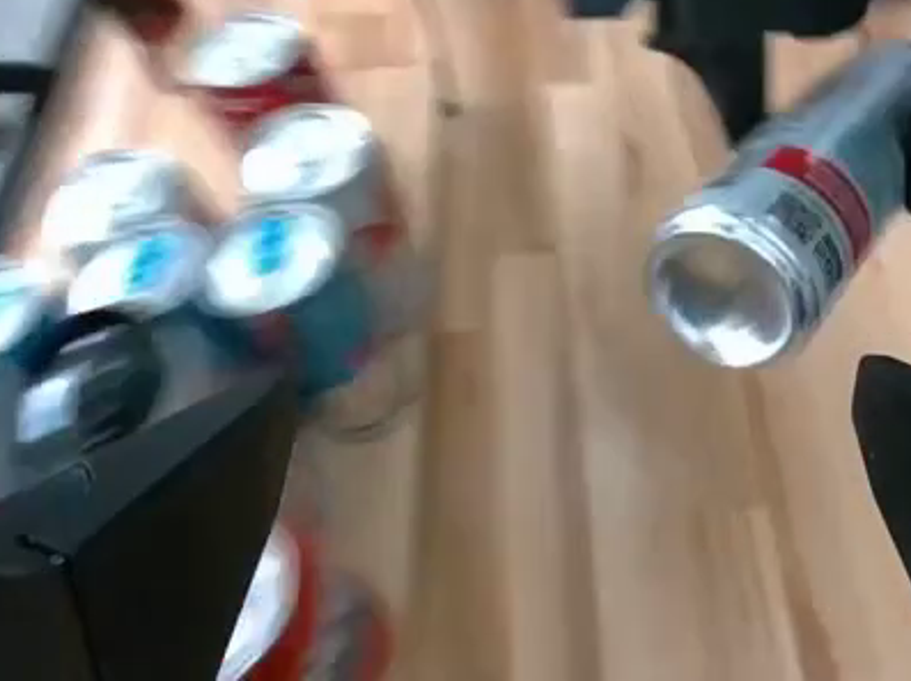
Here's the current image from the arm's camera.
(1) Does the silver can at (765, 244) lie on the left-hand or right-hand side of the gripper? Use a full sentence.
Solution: Compared with the jaws, the silver can at (765, 244) is off to the right.
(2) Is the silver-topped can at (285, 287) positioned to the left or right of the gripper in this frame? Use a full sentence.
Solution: To grasp the silver-topped can at (285, 287), the jaws have to slide left.
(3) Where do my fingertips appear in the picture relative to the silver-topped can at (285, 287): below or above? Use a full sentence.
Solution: In the picture, the fingertips are below the silver-topped can at (285, 287).
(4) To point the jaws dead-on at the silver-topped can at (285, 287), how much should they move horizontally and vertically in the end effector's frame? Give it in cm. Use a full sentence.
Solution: To line the gripper up with the silver-topped can at (285, 287) in its own frame, it should move 8.4 cm to the left and 4.1 cm down.
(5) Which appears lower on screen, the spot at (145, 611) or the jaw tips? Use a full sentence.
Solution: The spot at (145, 611) is lower in the picture.
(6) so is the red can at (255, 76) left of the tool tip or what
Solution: Yes
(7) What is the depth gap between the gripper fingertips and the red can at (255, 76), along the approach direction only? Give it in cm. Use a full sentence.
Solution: Moving straight along its axis, the tool tip reaches the level of the red can at (255, 76) after 26.2 cm.
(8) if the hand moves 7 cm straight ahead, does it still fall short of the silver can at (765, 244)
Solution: Yes
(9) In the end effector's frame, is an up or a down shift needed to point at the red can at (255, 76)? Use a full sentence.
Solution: In the tool frame, the vertical direction toward the red can at (255, 76) is up.
